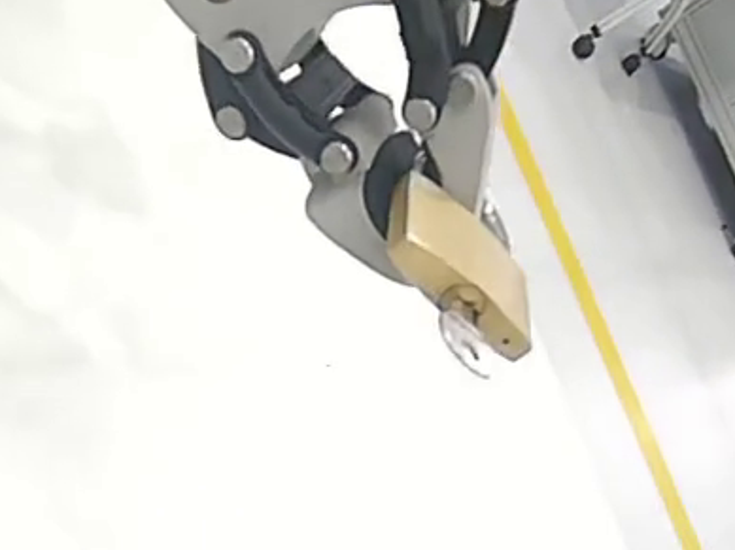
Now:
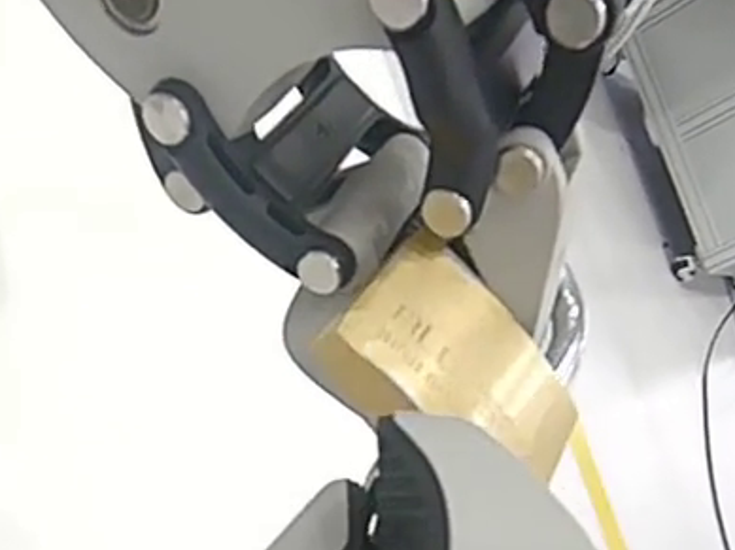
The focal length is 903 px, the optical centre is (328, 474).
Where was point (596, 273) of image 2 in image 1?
[652, 259]
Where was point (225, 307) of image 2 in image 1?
[265, 255]
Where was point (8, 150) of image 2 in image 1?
[63, 116]
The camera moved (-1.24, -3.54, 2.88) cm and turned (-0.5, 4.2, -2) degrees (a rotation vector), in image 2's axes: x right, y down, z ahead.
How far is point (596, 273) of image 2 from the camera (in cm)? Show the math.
Same point in image 1: (652, 259)
Lens distortion: small
With the camera's turn undone = (652, 259) rotated by (0.5, -4.2, 2) degrees = (587, 266)
Disparity in x = 587 - 596 = -9 px, too small to triangulate
Depth by eye ≈ 259.4 cm
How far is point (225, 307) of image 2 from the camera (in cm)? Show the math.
Same point in image 1: (265, 255)
Lens distortion: small
With the camera's turn undone = (265, 255) rotated by (0.5, -4.2, 2) degrees = (206, 242)
Disparity in y = 242 - 307 = -65 px
Pixels from centre = 242 - 474 = -232 px
Depth = (focal length * move down - pixels from centre * move ahead) / disparity = (903 * (-3.54) - (-232) * 2.88) / (-65) = (-3196.62 - (-668.16)) / (-65) = -2528.46 / (-65) = 38.9 cm
